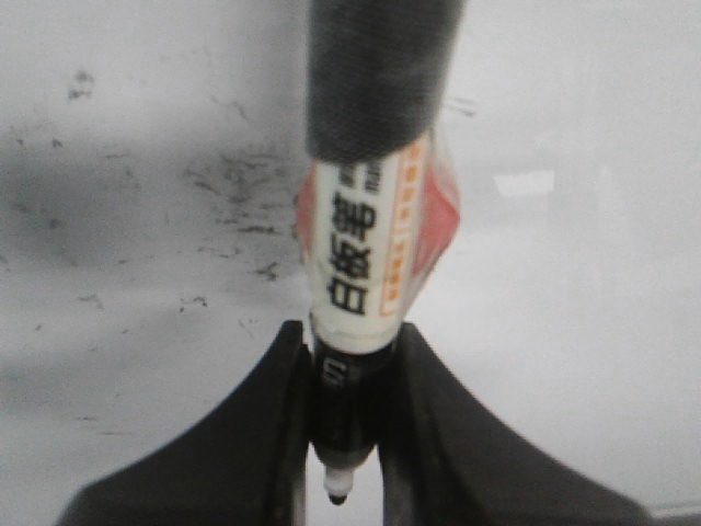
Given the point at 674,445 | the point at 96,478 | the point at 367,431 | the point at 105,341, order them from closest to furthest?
the point at 367,431, the point at 105,341, the point at 96,478, the point at 674,445

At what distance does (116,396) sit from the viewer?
18.6 cm

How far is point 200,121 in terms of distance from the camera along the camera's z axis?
0.115 metres

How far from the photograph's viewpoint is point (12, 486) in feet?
0.743

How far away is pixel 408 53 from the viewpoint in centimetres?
6.5

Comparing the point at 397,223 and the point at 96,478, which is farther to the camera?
the point at 96,478

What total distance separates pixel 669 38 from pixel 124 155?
11.7 cm

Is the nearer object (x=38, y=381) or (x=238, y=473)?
(x=238, y=473)

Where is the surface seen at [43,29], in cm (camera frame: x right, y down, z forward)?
(-5.6, -3.8, 9.9)

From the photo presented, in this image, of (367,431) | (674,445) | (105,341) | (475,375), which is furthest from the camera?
(674,445)

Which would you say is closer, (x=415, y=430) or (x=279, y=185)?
(x=415, y=430)

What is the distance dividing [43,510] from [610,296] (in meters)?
0.256

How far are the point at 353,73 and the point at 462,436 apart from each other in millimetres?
52

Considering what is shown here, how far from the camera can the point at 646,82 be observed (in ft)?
0.381

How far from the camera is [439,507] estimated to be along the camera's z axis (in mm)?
67

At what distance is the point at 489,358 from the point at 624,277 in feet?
0.171

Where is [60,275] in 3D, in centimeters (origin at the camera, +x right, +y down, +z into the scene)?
(-7.7, 1.0, 14.4)

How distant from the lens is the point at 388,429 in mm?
107

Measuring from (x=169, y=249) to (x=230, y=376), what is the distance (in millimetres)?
62

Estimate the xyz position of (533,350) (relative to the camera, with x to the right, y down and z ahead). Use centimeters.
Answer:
(6.3, 3.9, 18.6)

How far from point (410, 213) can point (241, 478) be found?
0.139ft

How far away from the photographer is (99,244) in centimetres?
13.8

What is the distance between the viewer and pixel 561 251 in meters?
0.152
